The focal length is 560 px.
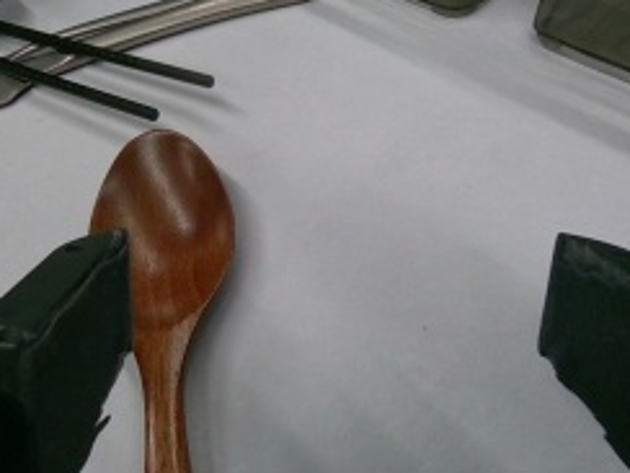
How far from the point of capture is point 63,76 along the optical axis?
225 mm

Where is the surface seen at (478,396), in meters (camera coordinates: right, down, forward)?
(0.037, 0.036, 0.130)

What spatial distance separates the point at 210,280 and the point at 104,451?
47mm

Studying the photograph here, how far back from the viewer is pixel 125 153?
165mm

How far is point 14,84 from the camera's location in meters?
0.220

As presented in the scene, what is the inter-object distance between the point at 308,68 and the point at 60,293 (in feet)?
0.529

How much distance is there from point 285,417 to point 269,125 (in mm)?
103

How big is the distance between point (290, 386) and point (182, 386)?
26 millimetres

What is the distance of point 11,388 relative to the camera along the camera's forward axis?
0.195 feet

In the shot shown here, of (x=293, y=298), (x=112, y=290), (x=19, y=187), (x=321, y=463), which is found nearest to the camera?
(x=112, y=290)

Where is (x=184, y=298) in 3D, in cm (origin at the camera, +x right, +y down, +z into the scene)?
(-3.3, 1.6, 14.0)

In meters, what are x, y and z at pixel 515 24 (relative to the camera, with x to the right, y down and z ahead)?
(0.076, -0.081, 0.217)

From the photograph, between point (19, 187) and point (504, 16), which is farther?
point (504, 16)

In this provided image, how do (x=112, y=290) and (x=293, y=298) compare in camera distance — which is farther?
(x=293, y=298)

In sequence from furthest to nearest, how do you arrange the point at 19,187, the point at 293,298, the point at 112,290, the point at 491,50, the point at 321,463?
the point at 491,50 → the point at 19,187 → the point at 293,298 → the point at 321,463 → the point at 112,290

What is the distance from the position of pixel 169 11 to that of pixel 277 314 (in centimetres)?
15.9

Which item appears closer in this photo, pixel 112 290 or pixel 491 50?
pixel 112 290

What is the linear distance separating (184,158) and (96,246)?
0.081m

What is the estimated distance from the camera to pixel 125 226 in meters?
0.151

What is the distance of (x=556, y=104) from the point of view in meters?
0.187

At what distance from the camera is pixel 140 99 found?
0.211 m

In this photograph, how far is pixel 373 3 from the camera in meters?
0.236

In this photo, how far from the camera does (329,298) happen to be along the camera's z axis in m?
0.150
